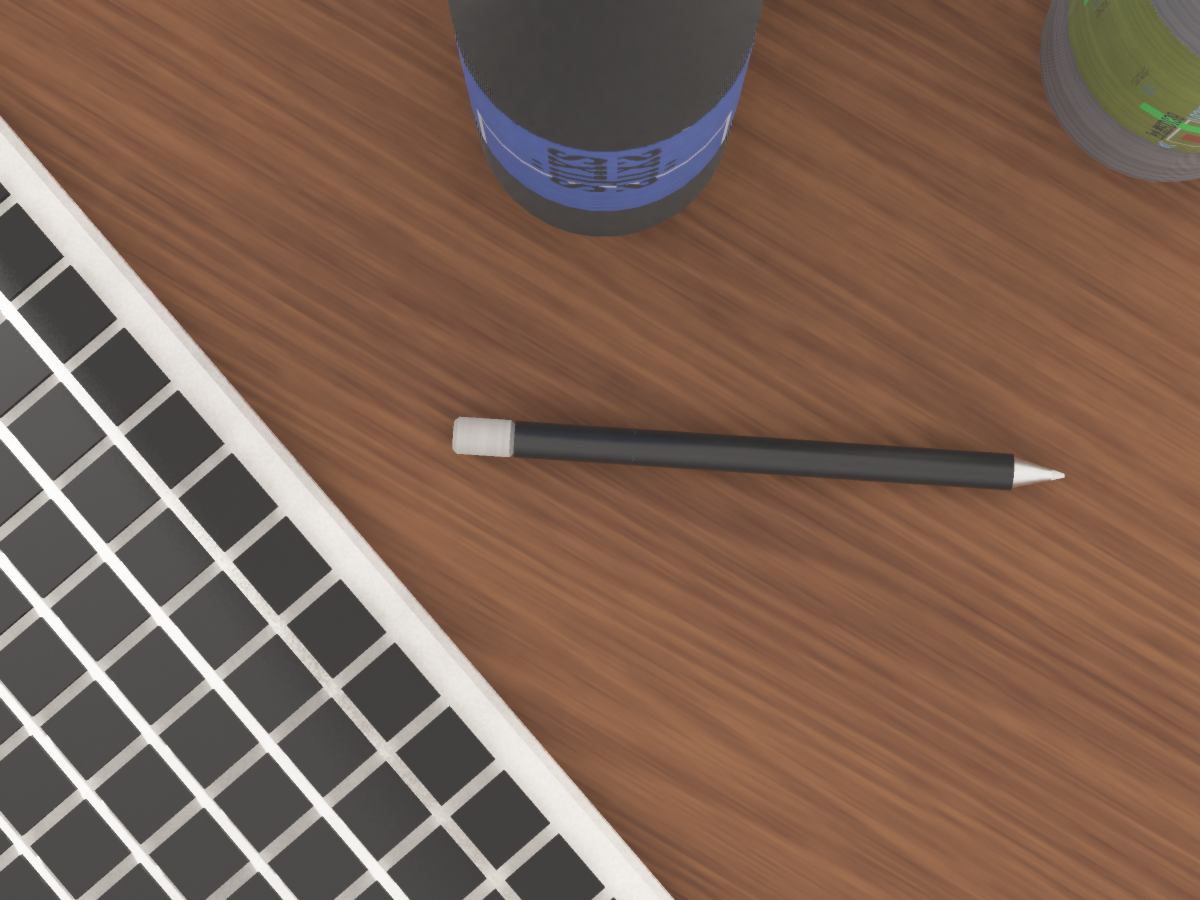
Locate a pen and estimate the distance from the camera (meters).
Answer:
(746,454), 0.642 meters

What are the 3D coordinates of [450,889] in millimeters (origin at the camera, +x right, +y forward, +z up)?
(-34, 627, -99)

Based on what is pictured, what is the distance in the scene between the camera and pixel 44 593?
63.1 cm

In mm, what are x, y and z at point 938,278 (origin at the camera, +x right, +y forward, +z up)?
(80, 654, 40)

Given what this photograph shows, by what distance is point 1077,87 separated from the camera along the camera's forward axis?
0.625m

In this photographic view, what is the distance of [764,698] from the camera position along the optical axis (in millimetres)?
647

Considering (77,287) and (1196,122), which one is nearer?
(1196,122)

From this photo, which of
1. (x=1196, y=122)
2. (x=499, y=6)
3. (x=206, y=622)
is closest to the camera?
(x=499, y=6)

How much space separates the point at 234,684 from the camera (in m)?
0.630

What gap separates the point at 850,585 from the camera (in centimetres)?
64.9

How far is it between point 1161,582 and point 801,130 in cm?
13.5

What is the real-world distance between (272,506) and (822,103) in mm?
160

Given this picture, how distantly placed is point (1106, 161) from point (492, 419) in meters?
0.156

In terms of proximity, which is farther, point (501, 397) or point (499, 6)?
point (501, 397)

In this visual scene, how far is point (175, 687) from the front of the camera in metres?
0.630

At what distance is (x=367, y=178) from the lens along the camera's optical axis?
65.5cm

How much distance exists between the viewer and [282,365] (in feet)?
2.139
